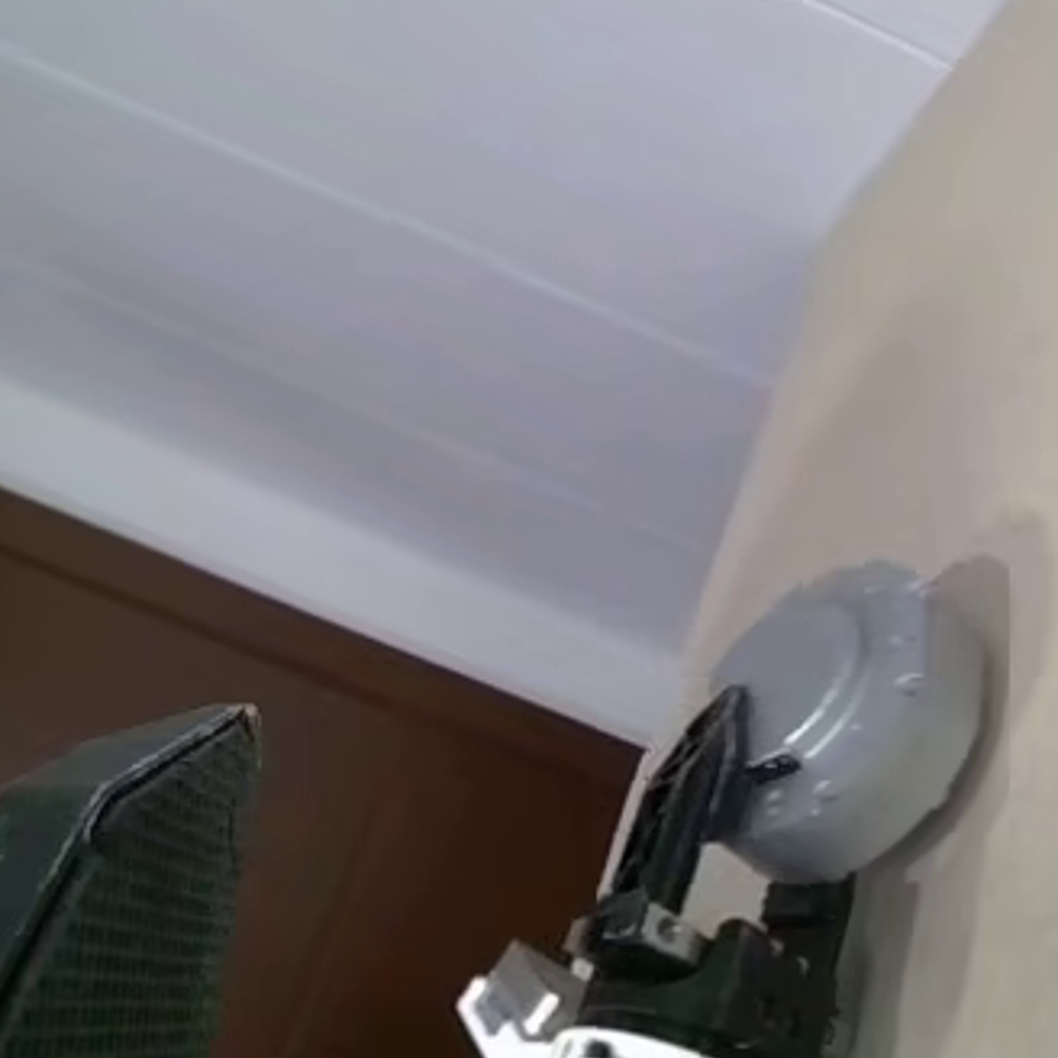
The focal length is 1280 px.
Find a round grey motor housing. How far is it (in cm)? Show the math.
Location: (859, 672)
Endpoints: (838, 572), (867, 864)
Apparent size = √((867 - 838)² + (864 - 572)²) = 293 px
Physical size ≈ 8.2 cm
Distance = focal length × physical size / apparent size = 1280 × 8.2 / 293 = 35.8 cm
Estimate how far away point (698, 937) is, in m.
0.31
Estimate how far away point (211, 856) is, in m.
0.09
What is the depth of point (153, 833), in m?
0.08
